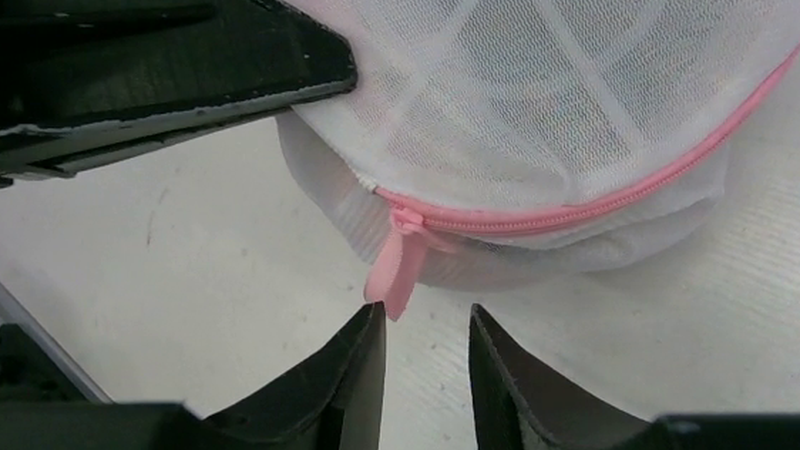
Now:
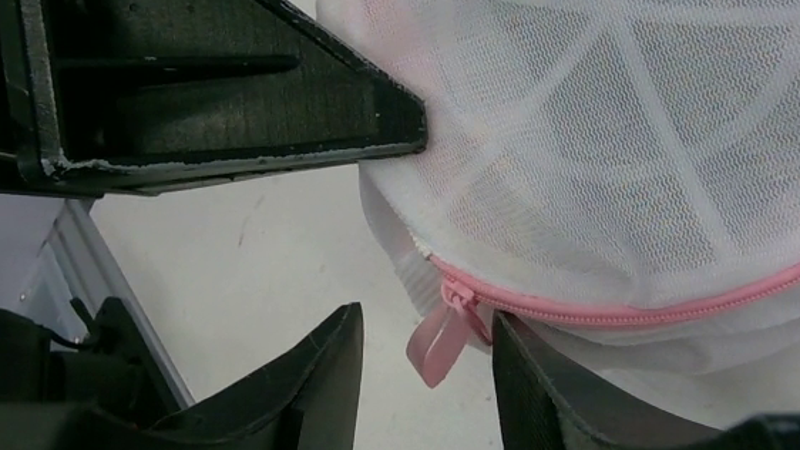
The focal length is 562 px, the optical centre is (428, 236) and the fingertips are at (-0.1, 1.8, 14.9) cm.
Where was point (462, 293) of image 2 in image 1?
[411, 219]
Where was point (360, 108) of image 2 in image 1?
[288, 52]
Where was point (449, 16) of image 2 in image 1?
out of view
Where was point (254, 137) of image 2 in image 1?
[184, 90]
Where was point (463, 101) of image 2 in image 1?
[383, 37]
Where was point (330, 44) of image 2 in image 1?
out of view
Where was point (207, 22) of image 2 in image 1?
out of view
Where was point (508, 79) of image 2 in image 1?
[425, 11]
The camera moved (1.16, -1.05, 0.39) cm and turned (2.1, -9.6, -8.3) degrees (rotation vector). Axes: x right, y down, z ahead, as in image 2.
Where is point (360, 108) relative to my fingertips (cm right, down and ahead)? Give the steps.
Match in image 1: (288, 52)
Lens distortion: small
Corrected for the turn = (288, 52) rotated by (-2.1, 9.6, 8.3) degrees = (411, 68)
Disparity in x = 411 − 360 = 51 px
Pixels from centre = 411 − 428 = -17 px
Depth = (focal length × move right − pixels from centre × move ahead) / disparity = (562 × 1.16 − (-17) × 0.39) / 51 = (651.92 − (-6.63)) / 51 = 658.55 / 51 = 12.9 cm
Right of the camera = (x − centre x) × depth / focal length = (360 − 428) × 12.9 / 562 = -1.6 cm
Down from the camera = (y − centre y) × depth / focal length = (108 − 236) × 12.9 / 562 = -2.9 cm
From the fingertips = (right, down, depth) − fingertips = (-1.6, -2.9, 12.9) − (-0.1, 1.8, 14.9) = (-1.5, -4.7, -2.0) cm
Is that point where the fingertips would close? no
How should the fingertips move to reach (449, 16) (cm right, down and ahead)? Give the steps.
Match in image 1: out of view, so can't triangulate
Estimated depth ≈ 13.7 cm
Right of the camera = (x − centre x) × depth / focal length = (449 − 428) × 13.7 / 562 = 0.5 cm
Down from the camera = (y − centre y) × depth / focal length = (16 − 236) × 13.7 / 562 = -5.4 cm
From the fingertips = (right, down, depth) − fingertips = (0.5, -5.4, 13.7) − (-0.1, 1.8, 14.9) = (0.6, -7.2, -1.2) cm
Is that point where the fingertips would close? no
